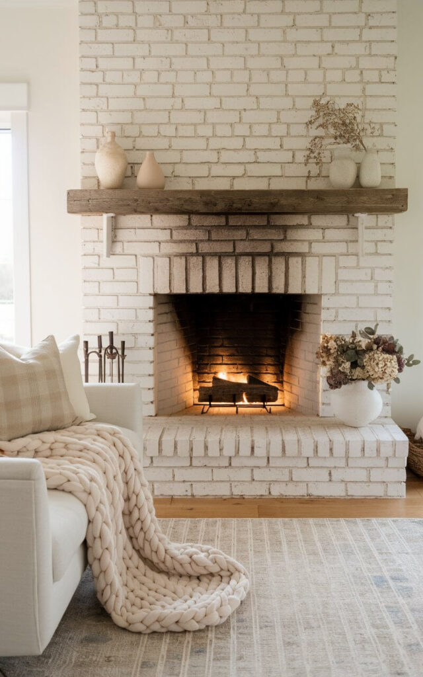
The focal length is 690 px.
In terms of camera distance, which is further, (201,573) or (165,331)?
(165,331)

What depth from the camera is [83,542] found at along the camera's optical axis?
2244 mm

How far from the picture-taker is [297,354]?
13.7 ft

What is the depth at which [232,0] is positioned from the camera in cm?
372

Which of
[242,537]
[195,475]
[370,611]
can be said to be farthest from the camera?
[195,475]

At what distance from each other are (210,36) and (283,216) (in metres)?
1.04

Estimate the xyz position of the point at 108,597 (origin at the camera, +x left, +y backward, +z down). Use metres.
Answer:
(0.33, -2.21, 0.83)

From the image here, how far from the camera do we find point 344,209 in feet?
11.9

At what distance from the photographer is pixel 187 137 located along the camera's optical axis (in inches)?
150

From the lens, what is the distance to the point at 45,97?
404cm

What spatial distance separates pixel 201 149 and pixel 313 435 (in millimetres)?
1664

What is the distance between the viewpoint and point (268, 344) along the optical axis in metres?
4.36

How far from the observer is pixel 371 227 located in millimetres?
3818

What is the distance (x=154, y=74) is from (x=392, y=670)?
3.10 m

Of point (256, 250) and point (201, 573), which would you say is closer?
point (201, 573)

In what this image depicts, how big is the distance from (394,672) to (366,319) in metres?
2.18

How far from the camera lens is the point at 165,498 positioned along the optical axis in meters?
3.56

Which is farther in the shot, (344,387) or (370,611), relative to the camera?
(344,387)

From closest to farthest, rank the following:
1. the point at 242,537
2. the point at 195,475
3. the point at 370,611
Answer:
the point at 370,611, the point at 242,537, the point at 195,475

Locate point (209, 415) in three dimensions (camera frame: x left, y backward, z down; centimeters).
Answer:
(1, -403, 45)

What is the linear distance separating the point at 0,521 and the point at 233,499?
197 cm

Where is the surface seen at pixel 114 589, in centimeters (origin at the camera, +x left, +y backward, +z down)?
(31, -223, 81)

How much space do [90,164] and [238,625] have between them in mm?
2573
